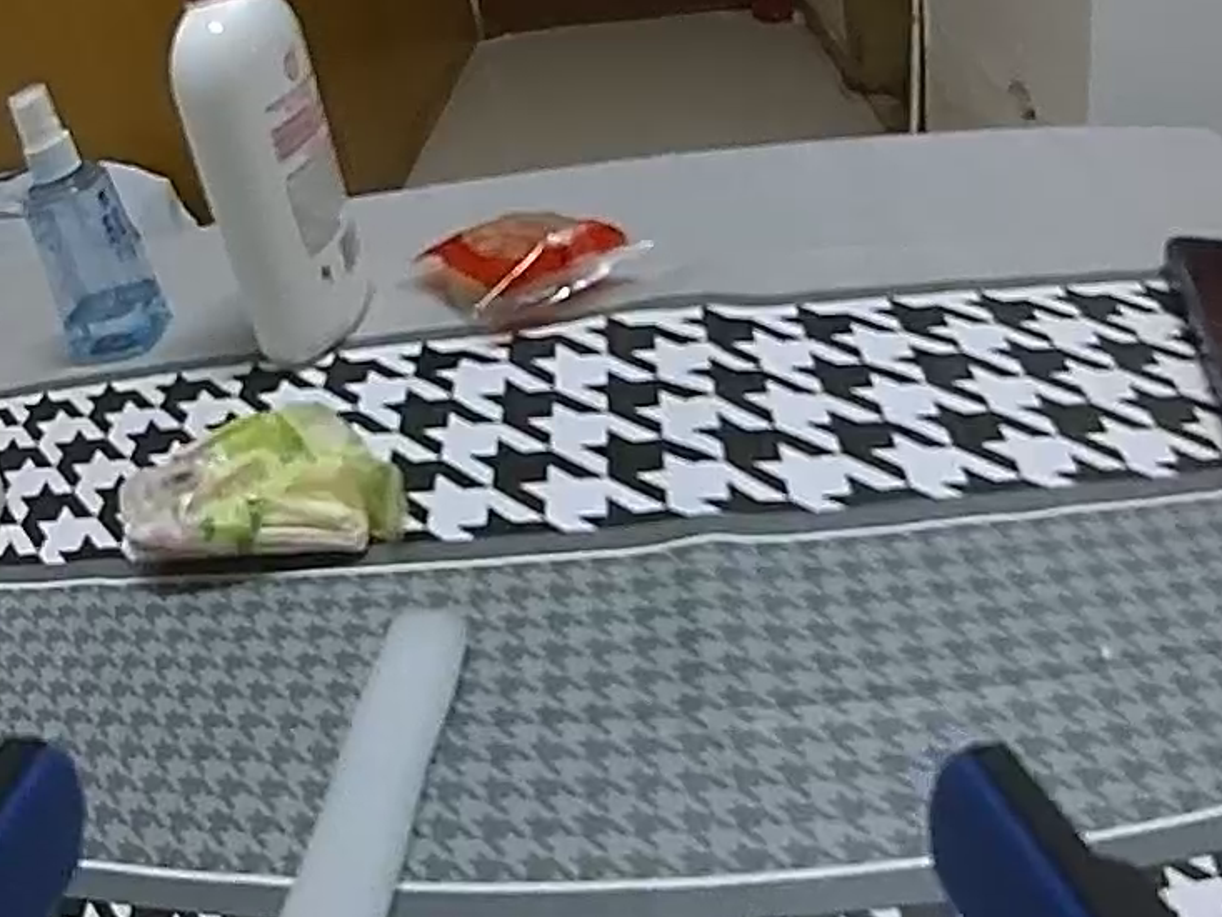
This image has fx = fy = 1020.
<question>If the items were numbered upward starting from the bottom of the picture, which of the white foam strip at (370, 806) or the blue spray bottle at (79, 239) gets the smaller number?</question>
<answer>the white foam strip</answer>
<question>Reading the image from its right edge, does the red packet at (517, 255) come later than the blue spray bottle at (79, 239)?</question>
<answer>no</answer>
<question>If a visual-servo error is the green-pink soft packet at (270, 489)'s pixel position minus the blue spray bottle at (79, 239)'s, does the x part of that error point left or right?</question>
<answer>right</answer>
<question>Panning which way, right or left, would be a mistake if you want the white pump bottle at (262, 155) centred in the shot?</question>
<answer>right</answer>
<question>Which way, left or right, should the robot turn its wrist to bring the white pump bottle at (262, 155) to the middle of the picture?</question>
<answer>left</answer>
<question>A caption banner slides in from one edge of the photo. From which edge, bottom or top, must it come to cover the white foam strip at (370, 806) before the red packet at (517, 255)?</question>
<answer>bottom</answer>
